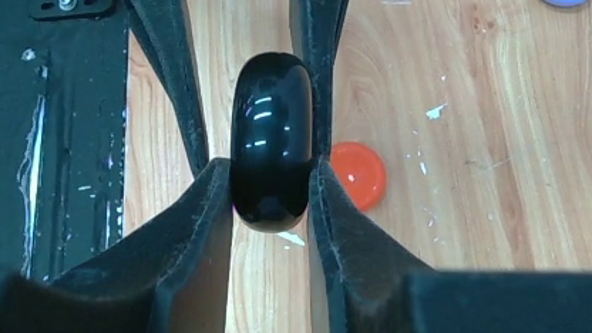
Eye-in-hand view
> Is the width of the glossy black pebble-shaped charging case at pixel (273, 140) greater than 0.9 cm?
Yes
> To get to the flat round orange disc at pixel (357, 177), which way along the depth axis does the glossy black pebble-shaped charging case at pixel (273, 140) move, closer to the camera or farther from it?
Farther
